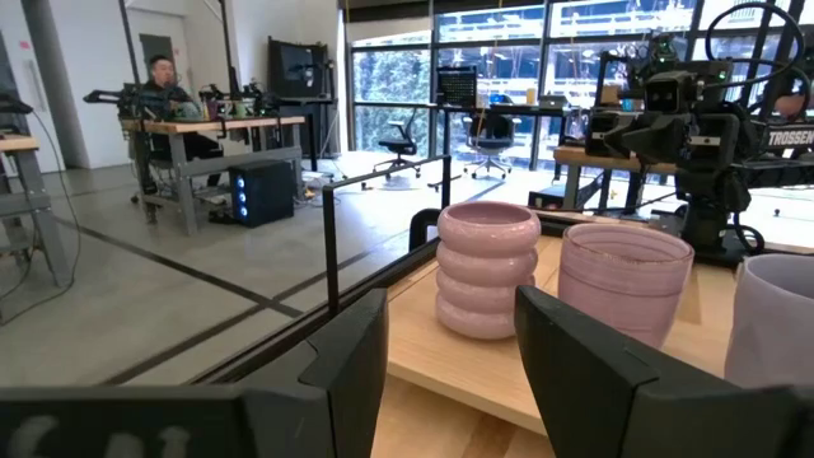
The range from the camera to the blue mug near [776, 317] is 0.262 m.
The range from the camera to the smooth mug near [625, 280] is 0.273 m.
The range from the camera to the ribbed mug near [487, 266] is 0.330 m.
